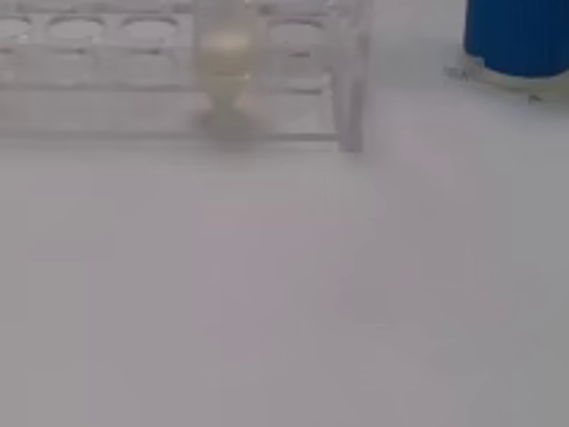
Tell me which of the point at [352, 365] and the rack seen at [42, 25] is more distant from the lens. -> rack seen at [42, 25]
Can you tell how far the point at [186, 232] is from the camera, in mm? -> 364
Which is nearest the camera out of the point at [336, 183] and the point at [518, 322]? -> point at [518, 322]
